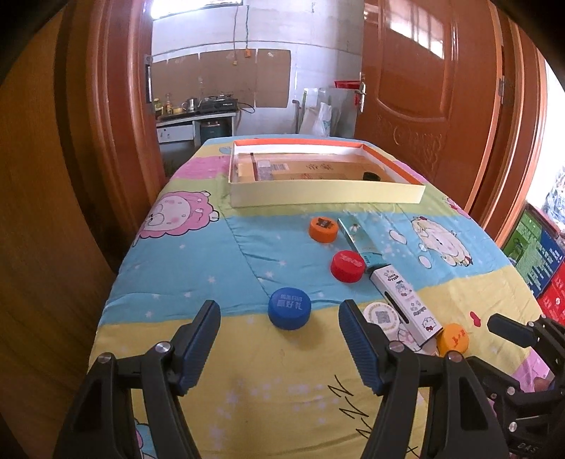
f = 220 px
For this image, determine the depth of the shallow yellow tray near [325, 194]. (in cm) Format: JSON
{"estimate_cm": 26.6}
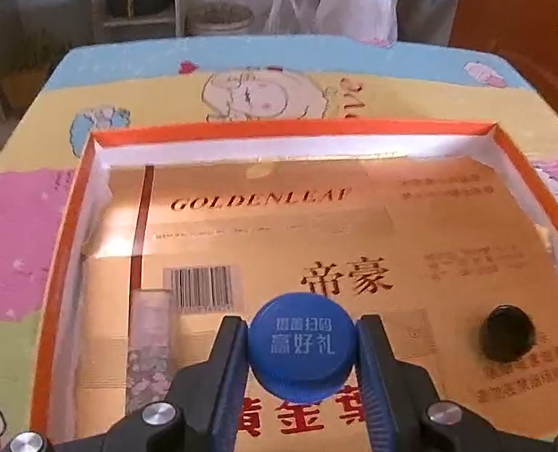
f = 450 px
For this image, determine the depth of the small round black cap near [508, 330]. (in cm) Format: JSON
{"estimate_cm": 20.7}
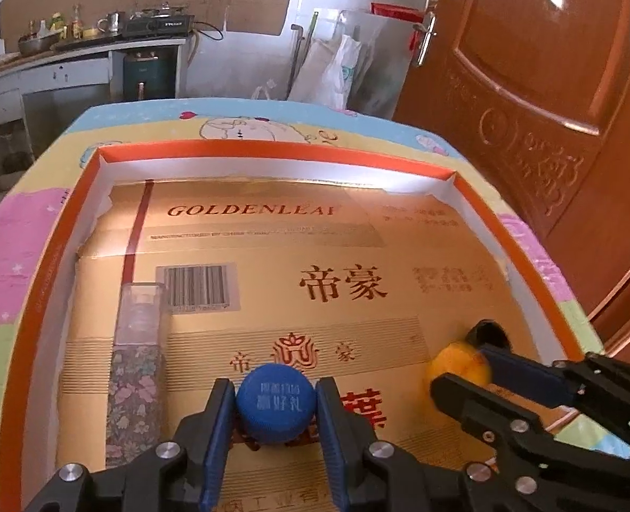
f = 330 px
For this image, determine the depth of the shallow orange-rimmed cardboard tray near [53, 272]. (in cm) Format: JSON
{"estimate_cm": 11.6}
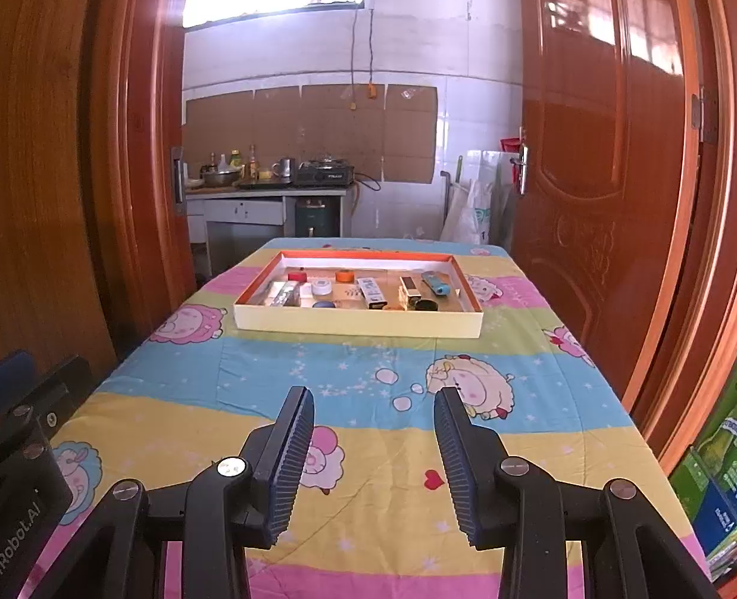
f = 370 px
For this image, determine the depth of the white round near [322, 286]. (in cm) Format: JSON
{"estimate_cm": 51.8}
